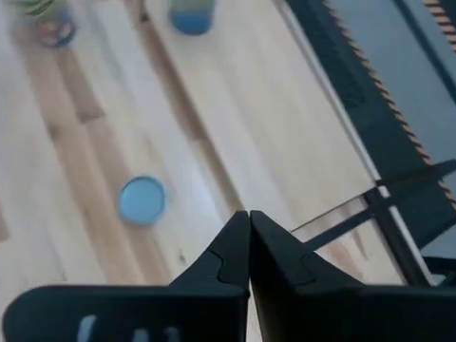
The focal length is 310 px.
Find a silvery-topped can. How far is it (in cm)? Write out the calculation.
Position in the image: (190, 20)
Opposite edges: (170, 17), (212, 17)
Size in the image = 212 - 170 = 42 px
Actual size ≈ 6.1 cm
Depth = focal length * actual size / size in the image = 310 * 6.1 / 42 = 45.0 cm
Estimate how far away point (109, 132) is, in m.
0.448
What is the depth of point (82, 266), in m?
0.405
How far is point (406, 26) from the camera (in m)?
1.762
